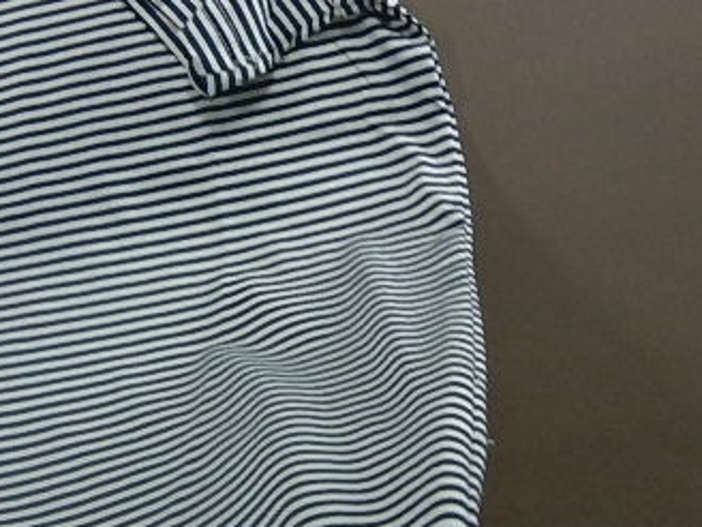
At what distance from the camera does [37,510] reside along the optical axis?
1.266 feet

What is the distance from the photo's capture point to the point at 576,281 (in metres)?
0.409

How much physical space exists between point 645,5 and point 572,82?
0.151 feet

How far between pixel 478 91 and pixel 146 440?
0.202 meters

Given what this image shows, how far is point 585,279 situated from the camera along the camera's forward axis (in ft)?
1.341

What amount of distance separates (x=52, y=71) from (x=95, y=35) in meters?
0.026

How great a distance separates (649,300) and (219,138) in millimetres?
199

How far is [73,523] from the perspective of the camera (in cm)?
37.4

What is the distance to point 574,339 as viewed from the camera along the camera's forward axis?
0.406 meters

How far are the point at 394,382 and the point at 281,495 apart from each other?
0.183ft

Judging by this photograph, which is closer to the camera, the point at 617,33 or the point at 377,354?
the point at 377,354

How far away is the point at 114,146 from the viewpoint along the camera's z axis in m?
0.451

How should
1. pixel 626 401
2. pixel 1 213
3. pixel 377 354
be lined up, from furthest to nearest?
pixel 1 213
pixel 626 401
pixel 377 354

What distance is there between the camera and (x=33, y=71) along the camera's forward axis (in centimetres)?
46.4

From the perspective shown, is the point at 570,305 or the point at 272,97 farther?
the point at 272,97

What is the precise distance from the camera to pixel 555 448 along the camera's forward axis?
401mm

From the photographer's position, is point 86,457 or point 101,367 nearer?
point 86,457

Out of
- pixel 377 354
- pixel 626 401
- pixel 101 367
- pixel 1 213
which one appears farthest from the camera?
pixel 1 213

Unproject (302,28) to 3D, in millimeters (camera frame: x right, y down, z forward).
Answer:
(-21, -104, 437)

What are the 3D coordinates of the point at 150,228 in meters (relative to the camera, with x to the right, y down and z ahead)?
(-0.089, -0.016, 0.442)

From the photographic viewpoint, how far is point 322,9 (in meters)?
0.435

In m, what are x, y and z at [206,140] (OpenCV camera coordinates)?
(-0.064, -0.055, 0.444)

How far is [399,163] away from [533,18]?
8.8cm
